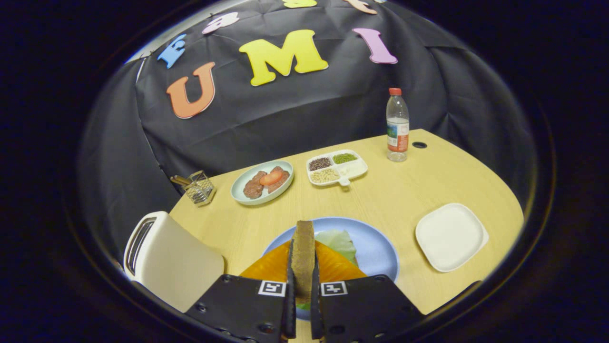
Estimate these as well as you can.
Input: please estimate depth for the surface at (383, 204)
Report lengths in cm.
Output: Its depth is about 28.2 cm.
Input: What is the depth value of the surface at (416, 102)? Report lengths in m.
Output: Roughly 0.595 m from the viewpoint.
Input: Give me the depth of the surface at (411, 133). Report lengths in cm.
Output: Around 54.4 cm.
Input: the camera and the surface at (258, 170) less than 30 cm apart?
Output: No.
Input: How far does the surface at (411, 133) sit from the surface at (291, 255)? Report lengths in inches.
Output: approx 27.8 in
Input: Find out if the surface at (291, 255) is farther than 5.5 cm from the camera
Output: Yes.
